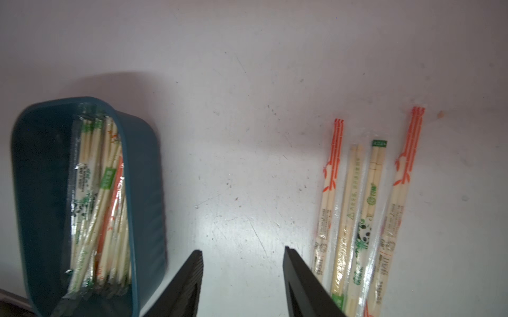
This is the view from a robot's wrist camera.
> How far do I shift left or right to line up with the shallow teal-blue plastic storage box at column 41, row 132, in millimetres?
Looks like 261 mm left.
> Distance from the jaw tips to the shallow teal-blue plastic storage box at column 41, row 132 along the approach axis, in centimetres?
14.8 cm in the pointing direction.
